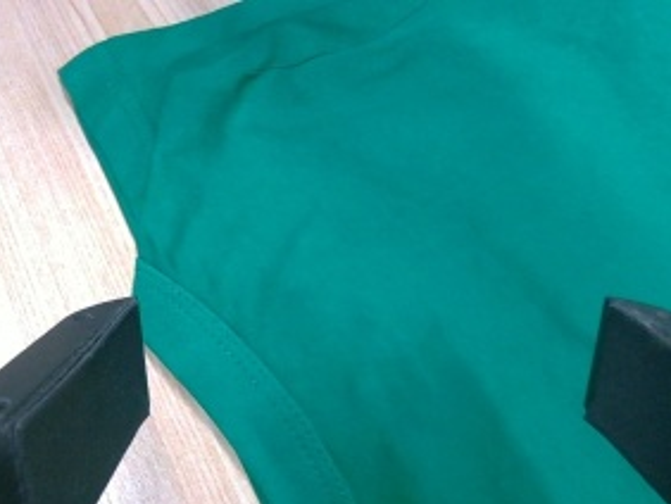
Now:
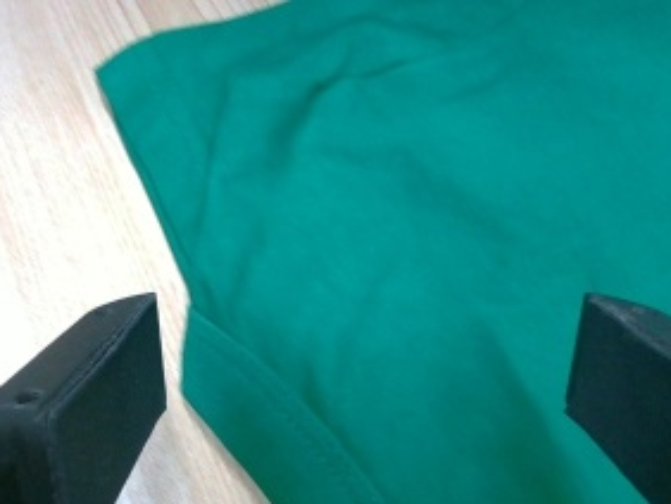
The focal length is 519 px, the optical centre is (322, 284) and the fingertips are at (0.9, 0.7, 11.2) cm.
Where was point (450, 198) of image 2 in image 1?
[357, 164]
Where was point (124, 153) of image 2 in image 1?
[84, 139]
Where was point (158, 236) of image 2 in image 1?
[113, 205]
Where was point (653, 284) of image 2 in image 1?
[524, 225]
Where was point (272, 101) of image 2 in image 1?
[207, 90]
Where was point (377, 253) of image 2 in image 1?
[295, 209]
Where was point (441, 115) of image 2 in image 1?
[351, 96]
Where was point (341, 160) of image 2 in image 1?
[266, 136]
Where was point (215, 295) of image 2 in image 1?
[157, 247]
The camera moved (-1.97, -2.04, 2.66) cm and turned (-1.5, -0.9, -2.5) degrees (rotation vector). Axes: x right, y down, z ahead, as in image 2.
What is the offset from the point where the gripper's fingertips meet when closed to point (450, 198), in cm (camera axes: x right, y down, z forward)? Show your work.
In image 1: (357, 164)
Lens distortion: small
Corrected for the turn = (357, 164) rotated by (1.5, 0.9, 2.5) degrees = (371, 151)
Parallax in x = 371 - 450 = -79 px
Pixels from centre = 371 - 322 = 49 px
Depth = (focal length × move right - pixels from centre × move ahead) / parallax = (519 × (-1.97) - 49 × 2.66) / (-79) = (-1022.43 - 130.34) / (-79) = -1152.77 / (-79) = 14.6 cm
Right of the camera = (x - centre x) × depth / focal length = (450 - 322) × 14.6 / 519 = 3.6 cm
Down from the camera = (y - centre y) × depth / focal length = (198 - 284) × 14.6 / 519 = -2.4 cm
Offset = (right, down, depth) - fingertips = (3.6, -2.4, 14.6) - (0.9, 0.7, 11.2) = (2.7, -3.1, 3.4) cm
Between the fingers? no
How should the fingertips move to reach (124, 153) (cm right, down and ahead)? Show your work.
In image 1: (84, 139)
Lens distortion: small
Corrected for the turn = (84, 139) rotated by (1.5, 0.9, 2.5) degrees = (99, 115)
Parallax in y = 115 - 153 = -38 px
Pixels from centre = 115 - 284 = -169 px
Depth = (focal length × move down - pixels from centre × move ahead) / parallax = (519 × (-2.04) - (-169) × 2.66) / (-38) = (-1058.76 - (-449.54)) / (-38) = -609.22 / (-38) = 16.0 cm
Right of the camera = (x - centre x) × depth / focal length = (124 - 322) × 16.0 / 519 = -6.1 cm
Down from the camera = (y - centre y) × depth / focal length = (153 - 284) × 16.0 / 519 = -4.0 cm
Offset = (right, down, depth) - fingertips = (-6.1, -4.0, 16.0) - (0.9, 0.7, 11.2) = (-7.0, -4.7, 4.8) cm
Between the fingers? no
